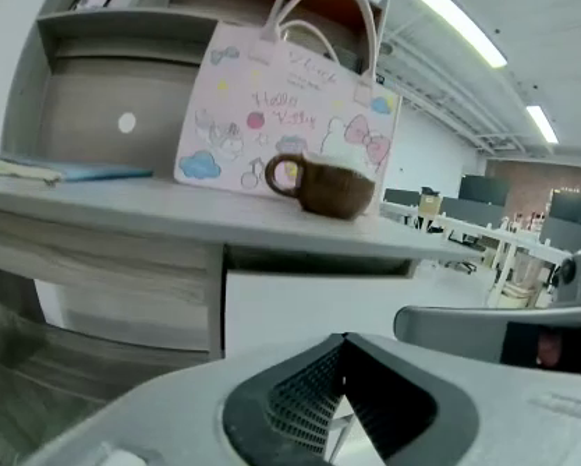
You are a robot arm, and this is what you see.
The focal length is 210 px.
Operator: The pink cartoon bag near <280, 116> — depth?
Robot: approximately 30.1 cm
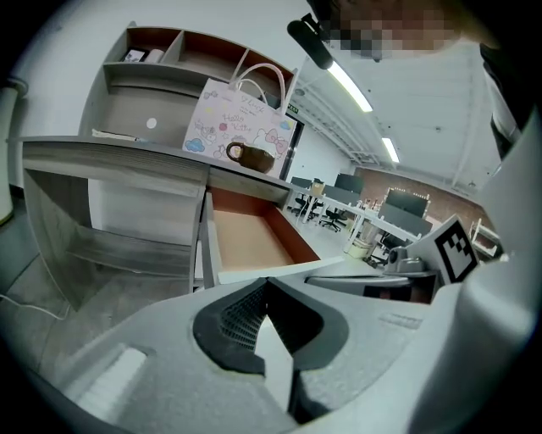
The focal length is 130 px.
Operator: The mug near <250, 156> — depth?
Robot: approximately 30.2 cm
